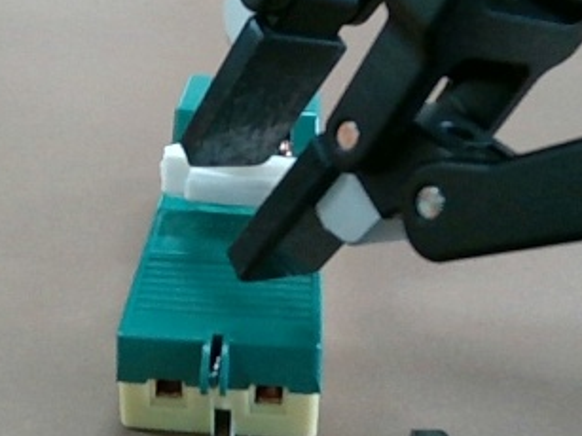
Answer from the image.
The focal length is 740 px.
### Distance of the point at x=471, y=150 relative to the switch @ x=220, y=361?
68 millimetres

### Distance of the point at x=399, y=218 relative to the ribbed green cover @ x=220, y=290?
51 millimetres

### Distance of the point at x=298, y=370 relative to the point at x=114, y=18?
334 millimetres

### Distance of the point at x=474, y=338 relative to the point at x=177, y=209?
86 millimetres

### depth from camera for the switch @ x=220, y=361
152 millimetres

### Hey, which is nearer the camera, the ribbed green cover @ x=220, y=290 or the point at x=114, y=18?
The ribbed green cover @ x=220, y=290

